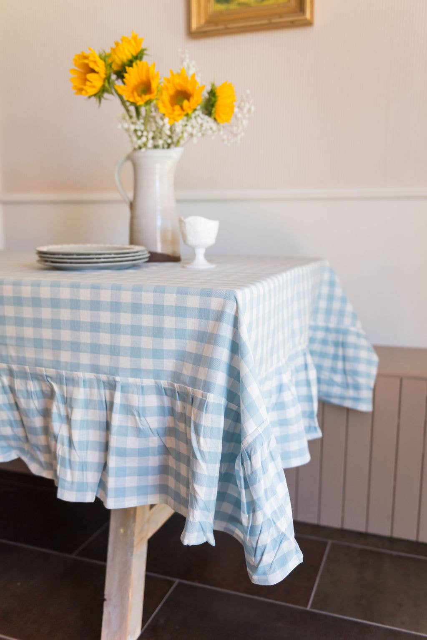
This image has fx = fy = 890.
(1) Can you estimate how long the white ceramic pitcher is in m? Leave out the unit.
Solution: 0.28
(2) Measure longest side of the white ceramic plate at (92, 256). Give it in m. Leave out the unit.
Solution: 0.24
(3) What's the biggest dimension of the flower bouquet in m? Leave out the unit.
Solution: 0.55
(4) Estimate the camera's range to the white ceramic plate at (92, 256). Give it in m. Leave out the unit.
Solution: 1.91
